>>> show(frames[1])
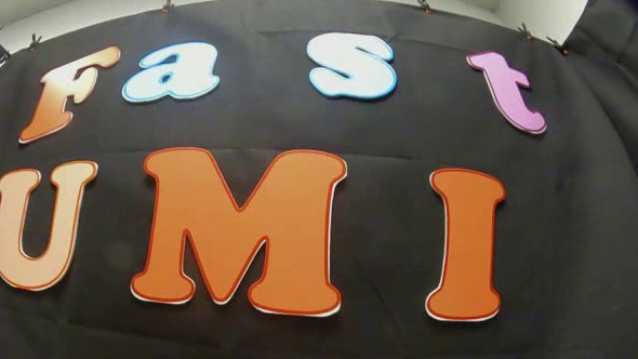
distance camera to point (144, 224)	552 millimetres
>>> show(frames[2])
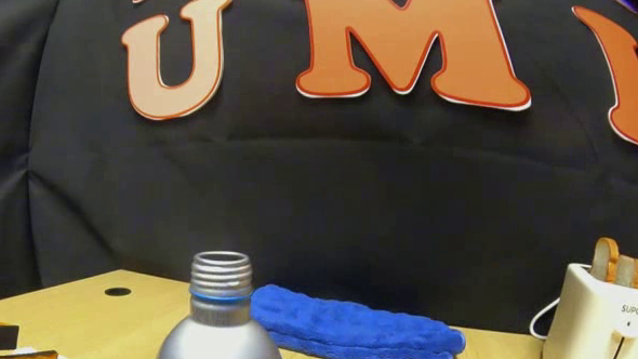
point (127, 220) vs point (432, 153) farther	Point (127, 220)
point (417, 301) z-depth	494 millimetres
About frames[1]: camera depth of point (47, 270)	482 millimetres
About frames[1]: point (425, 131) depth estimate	739 millimetres
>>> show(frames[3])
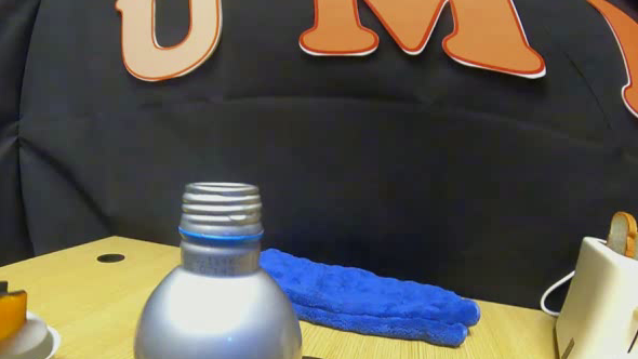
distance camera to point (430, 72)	445 millimetres
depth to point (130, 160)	585 millimetres
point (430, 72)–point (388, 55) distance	61 millimetres
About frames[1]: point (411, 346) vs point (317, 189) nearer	Point (411, 346)
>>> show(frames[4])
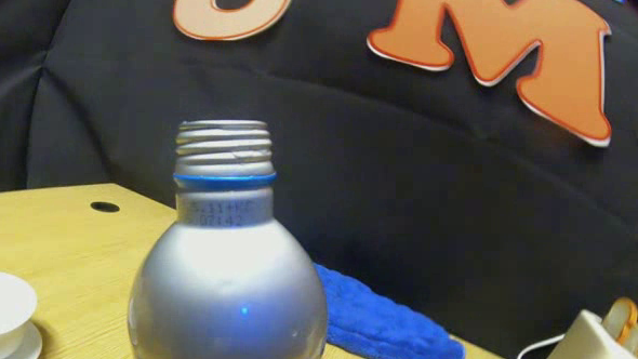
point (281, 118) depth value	514 millimetres
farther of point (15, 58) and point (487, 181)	Point (15, 58)
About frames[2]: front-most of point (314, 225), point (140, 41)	Point (314, 225)
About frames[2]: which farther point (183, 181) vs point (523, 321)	Point (183, 181)
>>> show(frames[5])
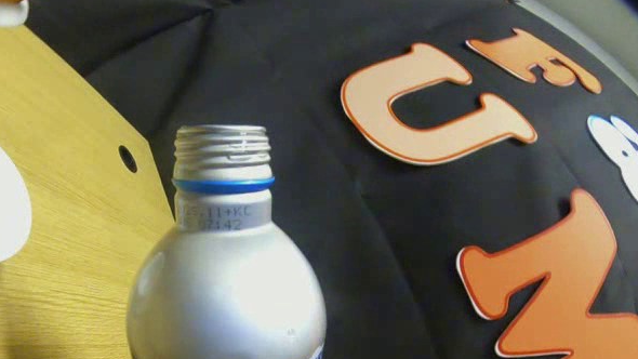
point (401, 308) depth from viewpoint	425 millimetres
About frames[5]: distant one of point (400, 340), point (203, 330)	Point (400, 340)
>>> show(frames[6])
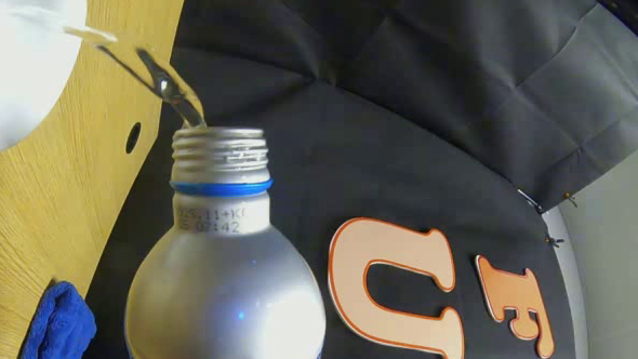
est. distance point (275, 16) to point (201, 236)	795 millimetres
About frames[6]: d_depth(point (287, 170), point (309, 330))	521 millimetres
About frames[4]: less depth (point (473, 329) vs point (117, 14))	Point (473, 329)
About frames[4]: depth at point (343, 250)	502 millimetres
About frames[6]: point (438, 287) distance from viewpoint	600 millimetres
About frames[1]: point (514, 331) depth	511 millimetres
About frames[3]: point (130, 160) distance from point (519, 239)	663 millimetres
